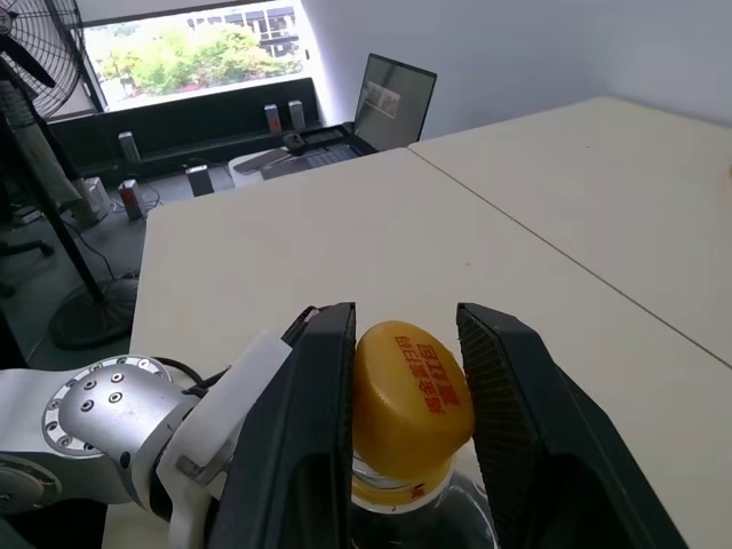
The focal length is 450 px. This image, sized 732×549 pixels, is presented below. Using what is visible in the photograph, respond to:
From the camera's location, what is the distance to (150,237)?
1.788ft

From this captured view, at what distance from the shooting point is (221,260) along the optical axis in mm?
485

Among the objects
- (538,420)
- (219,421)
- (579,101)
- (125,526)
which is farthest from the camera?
(579,101)

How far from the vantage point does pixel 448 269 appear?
1.393ft

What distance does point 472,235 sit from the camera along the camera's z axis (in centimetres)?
47.2

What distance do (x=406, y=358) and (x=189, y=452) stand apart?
0.103 m

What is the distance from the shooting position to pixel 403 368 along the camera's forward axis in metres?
0.085

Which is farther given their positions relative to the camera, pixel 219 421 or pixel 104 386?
pixel 104 386

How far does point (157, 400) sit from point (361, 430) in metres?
0.165

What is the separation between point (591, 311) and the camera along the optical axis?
35.7cm

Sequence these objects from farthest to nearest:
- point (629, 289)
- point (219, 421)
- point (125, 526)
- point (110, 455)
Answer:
1. point (629, 289)
2. point (125, 526)
3. point (110, 455)
4. point (219, 421)

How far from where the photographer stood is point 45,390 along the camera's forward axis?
0.231 m

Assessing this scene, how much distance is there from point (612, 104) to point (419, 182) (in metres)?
0.436

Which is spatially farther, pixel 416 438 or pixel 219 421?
pixel 219 421

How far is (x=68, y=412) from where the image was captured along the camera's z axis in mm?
212

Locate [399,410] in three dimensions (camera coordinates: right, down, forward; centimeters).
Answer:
(0.7, 2.3, 7.7)

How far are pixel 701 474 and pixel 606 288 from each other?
167 mm

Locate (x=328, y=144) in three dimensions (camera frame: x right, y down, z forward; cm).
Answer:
(-7.5, -31.6, 108.5)

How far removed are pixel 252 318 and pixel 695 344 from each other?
344 mm

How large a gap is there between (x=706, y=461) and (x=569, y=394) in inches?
10.12

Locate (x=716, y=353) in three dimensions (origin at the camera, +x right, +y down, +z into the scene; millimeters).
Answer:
(246, 54, 307)

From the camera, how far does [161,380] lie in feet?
0.749

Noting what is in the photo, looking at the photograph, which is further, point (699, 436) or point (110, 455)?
point (699, 436)
